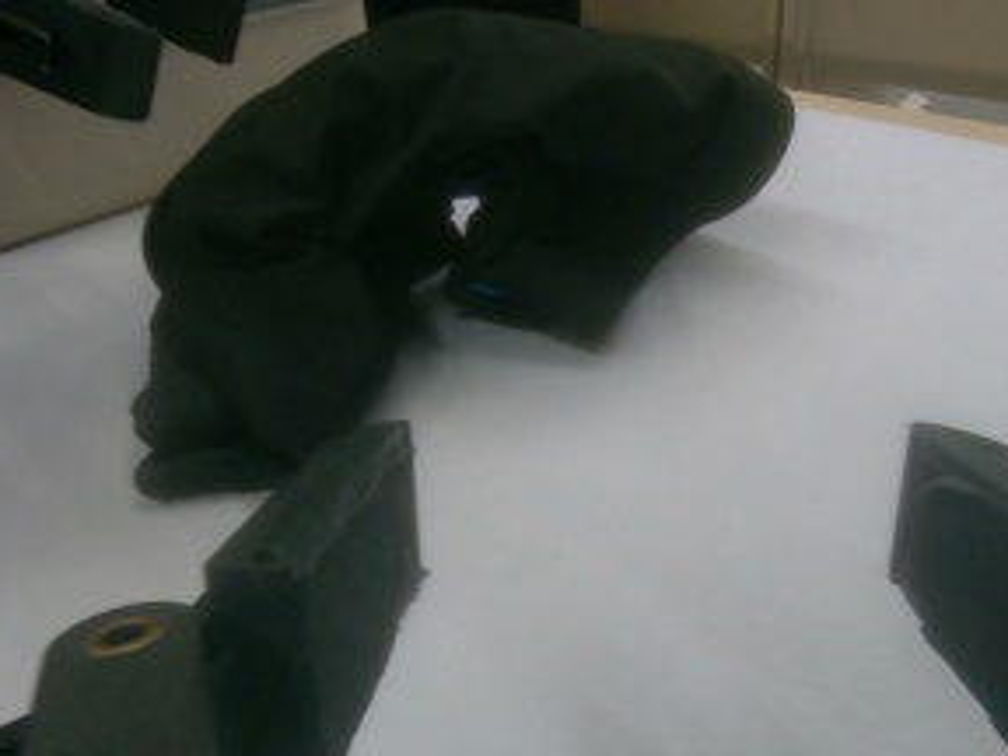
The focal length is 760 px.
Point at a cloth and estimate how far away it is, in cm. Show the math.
Location: (446, 173)
Edges: (153, 330), (749, 69)
Span in pixels = √((749 − 153)² + (330 − 69)²) = 651 px
Real span ≈ 20.4 cm
Depth = focal length × real span ÷ span in pixels = 760 × 20.4 ÷ 651 = 23.8 cm
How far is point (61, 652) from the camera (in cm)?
6.2
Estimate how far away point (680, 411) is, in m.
0.232
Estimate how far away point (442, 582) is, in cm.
18.5
